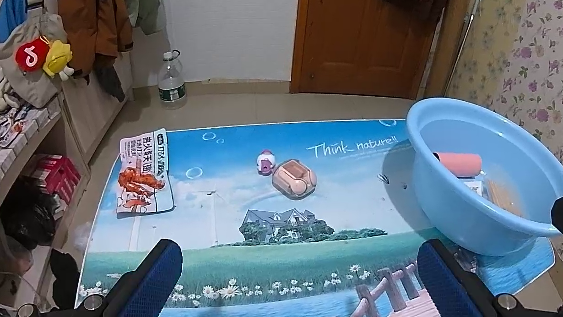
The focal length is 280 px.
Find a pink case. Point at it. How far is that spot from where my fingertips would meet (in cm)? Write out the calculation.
Where the fingertips would meet: at (298, 232), depth ≈ 13.1 cm
Pink case: at (295, 178), depth ≈ 30.5 cm
Ahead = object depth − fingertip depth = 30.5 − 13.1 = 17.4 cm
Right of the fingertips ≈ -0.4 cm
Down from the fingertips ≈ -1.4 cm
Total distance = √(ahead² + right² + down²) = √(17.4² + (-0.4)² + (-1.4)²) = 17.5 cm
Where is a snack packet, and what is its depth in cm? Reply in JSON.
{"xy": [143, 176], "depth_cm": 30.8}
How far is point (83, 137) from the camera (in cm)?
94.2
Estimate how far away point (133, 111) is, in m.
1.429
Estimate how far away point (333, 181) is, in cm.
34.7
